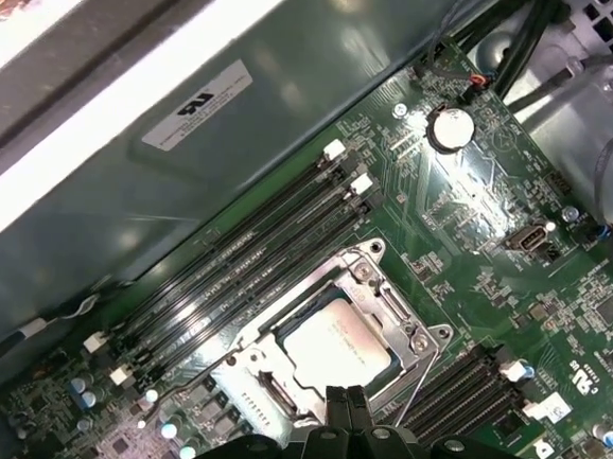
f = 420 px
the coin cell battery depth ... 205 millimetres
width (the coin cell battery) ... 23 millimetres
